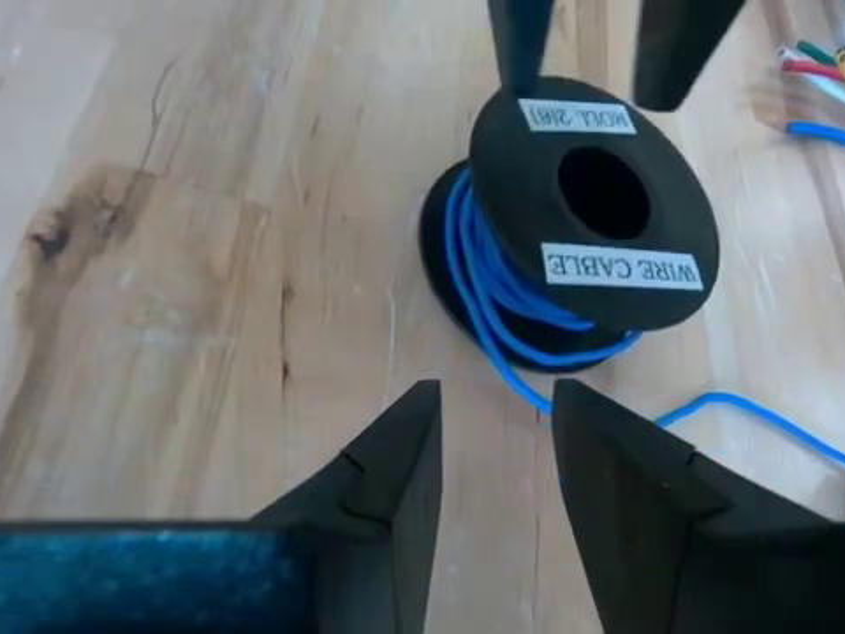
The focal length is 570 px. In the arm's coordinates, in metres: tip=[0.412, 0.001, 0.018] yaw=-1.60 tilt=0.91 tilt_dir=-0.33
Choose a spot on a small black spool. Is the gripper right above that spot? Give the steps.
Small black spool: pixel (592, 191)
Spot straight below the gripper: (450, 441)
Error right in the picture ≈ 0.024 m
Error up in the picture ≈ 0.058 m
Picture right, in the arm's axes = (cos(yaw), sin(yaw)) = (cos(-1.60), sin(-1.60)) = (-0.029, -1.000)
Picture up, in the arm's axes = (-sin(yaw), cos(yaw)) = (1.000, -0.029)
Move = error right × picture right + error up × picture up = 0.024 × (-0.029, -1.000) + 0.058 × (1.000, -0.029) = (0.057, -0.026) m
New position = tip + move = (0.412, 0.001) + (0.057, -0.026) = (0.469, -0.025) m
Length of the move = √(0.057² + (-0.026)²) = 0.063 m
Lined up (within 0.02 m)? 0.063 ≥ 0.02, so no
